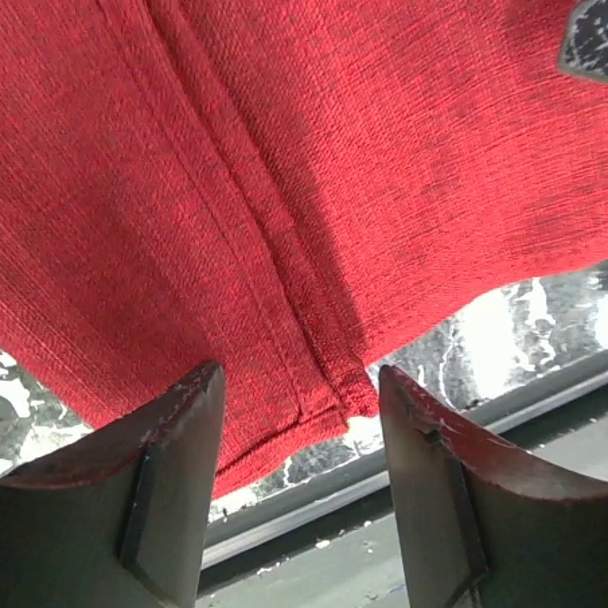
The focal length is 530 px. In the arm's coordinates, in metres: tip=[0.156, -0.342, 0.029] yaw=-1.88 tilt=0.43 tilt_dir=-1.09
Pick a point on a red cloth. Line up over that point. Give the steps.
Red cloth: at (149, 176)
Where the gripper would land: (298, 364)
Error right in the image ≈ -0.034 m
Error up in the image ≈ 0.057 m
Image right, in the arm's axes = (cos(yaw), sin(yaw)) = (cos(-1.88), sin(-1.88)) = (-0.304, -0.953)
Image up, in the arm's axes = (-sin(yaw), cos(yaw)) = (0.953, -0.304)
Move = error right × image right + error up × image up = -0.034 × (-0.304, -0.953) + 0.057 × (0.953, -0.304) = (0.065, 0.015) m
Target = tip + move = (0.156, -0.342) + (0.065, 0.015) = (0.221, -0.327) m
Length of the move = √(0.065² + 0.015²) = 0.067 m
Lined up already (within 0.02 m)? 0.067 ≥ 0.02, so no
